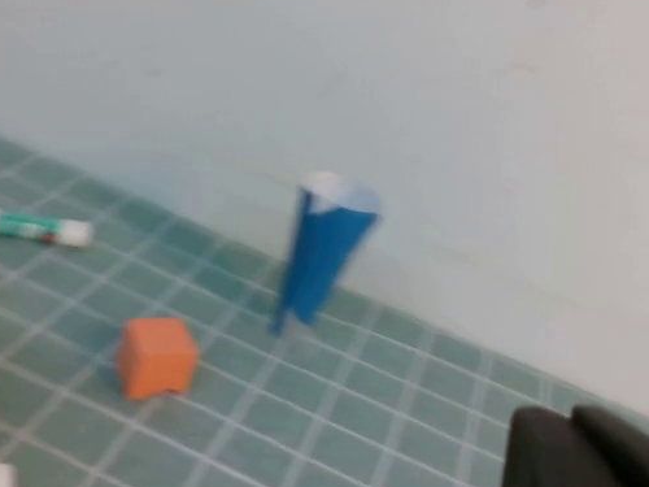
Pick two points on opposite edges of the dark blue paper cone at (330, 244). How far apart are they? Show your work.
Physical size ≈ 9.9 cm
Endpoints: (317, 311), (344, 179)
Apparent size = √((344 - 317)² + (311 - 179)²) = 135 px
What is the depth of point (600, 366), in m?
0.63
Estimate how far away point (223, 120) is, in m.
0.65
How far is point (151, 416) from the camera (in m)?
0.49
